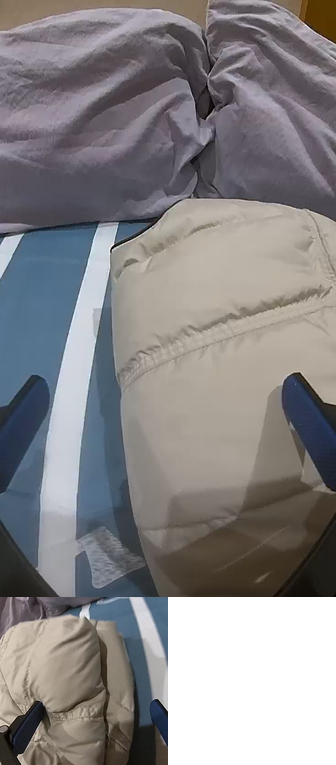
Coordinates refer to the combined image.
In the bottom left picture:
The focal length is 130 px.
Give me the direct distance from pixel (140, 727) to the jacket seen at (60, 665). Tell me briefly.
Straight line: 12.0 centimetres.
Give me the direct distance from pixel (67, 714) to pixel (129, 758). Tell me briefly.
Straight line: 10.8 centimetres.
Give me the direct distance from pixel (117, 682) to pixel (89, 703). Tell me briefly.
Straight line: 3.8 centimetres.
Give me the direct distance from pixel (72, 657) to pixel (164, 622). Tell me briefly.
Straight line: 16.4 centimetres.
